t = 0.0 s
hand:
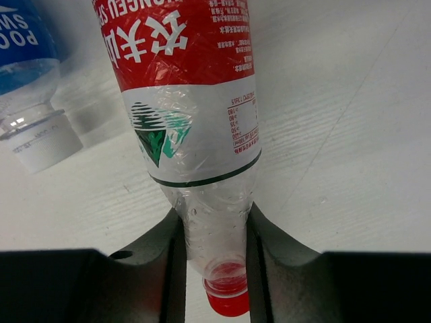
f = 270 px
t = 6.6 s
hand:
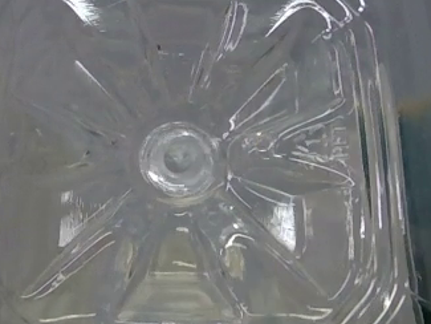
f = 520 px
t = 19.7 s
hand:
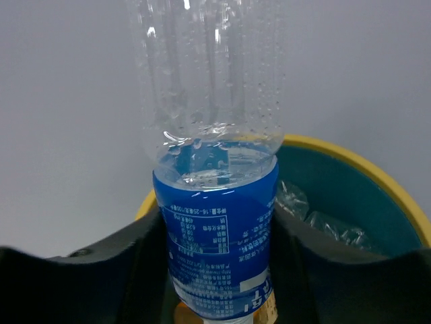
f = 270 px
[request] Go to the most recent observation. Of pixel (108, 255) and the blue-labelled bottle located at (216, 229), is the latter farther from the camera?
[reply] Yes
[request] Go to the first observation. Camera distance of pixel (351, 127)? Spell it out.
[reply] One hundred fifty-eight millimetres
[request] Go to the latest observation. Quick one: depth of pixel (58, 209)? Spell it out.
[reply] Three hundred ten millimetres
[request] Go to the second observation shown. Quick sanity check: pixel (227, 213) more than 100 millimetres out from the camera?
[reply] Yes
